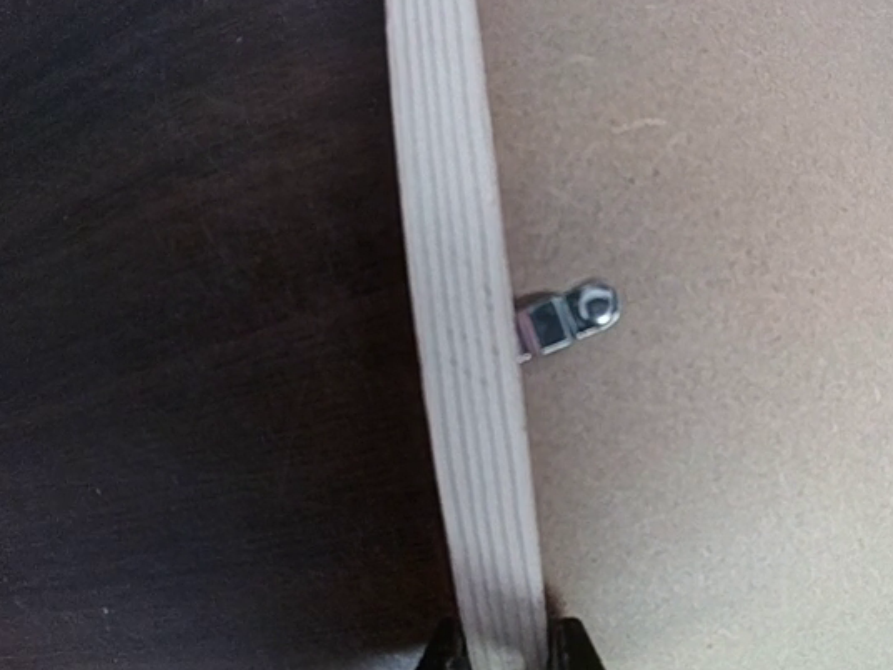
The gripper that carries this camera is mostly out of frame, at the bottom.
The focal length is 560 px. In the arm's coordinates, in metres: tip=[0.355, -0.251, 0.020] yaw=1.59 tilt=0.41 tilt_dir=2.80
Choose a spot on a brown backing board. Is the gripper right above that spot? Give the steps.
Brown backing board: at (790, 437)
Where the gripper would land: (509, 644)
Error right in the image ≈ 0.059 m
Error up in the image ≈ 0.036 m
Image right, in the arm's axes = (cos(yaw), sin(yaw)) = (cos(1.59), sin(1.59)) = (-0.019, 1.000)
Image up, in the arm's axes = (-sin(yaw), cos(yaw)) = (-1.000, -0.019)
Move = error right × image right + error up × image up = 0.059 × (-0.019, 1.000) + 0.036 × (-1.000, -0.019) = (-0.037, 0.058) m
Target = tip + move = (0.355, -0.251) + (-0.037, 0.058) = (0.318, -0.193) m
Length of the move = √((-0.037)² + 0.058²) = 0.069 m
Lined up (within 0.02 m)? 0.069 ≥ 0.02, so no
